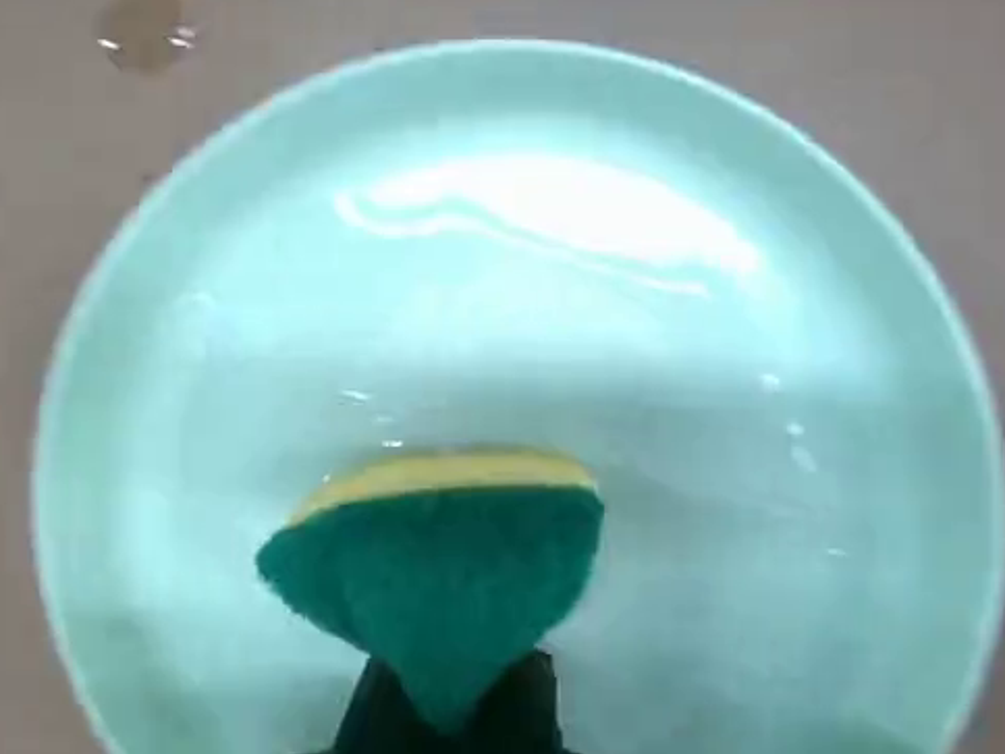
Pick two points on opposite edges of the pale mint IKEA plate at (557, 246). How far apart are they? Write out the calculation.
Physical span ≈ 17.9 cm
Edge pixels: (44, 396), (1003, 473)
Apparent span = √((1003 - 44)² + (473 - 396)²) = 962 px
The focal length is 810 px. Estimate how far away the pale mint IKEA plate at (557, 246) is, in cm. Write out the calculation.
Distance from the camera = focal length × physical span / apparent span = 810 × 17.9 / 962 = 15.1 cm
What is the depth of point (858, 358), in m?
0.151
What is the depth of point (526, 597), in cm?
12.8
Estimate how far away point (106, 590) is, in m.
0.168
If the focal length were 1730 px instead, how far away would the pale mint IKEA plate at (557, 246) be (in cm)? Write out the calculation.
Distance from the camera = focal length × physical span / apparent span = 1730 × 17.9 / 962 = 32.2 cm
